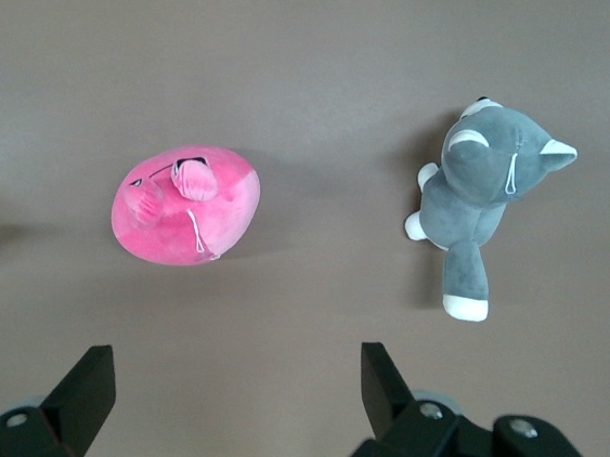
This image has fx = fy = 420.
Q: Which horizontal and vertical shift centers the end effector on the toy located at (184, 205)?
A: 2.9in left; 0.8in up
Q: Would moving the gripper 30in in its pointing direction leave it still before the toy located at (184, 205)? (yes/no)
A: no
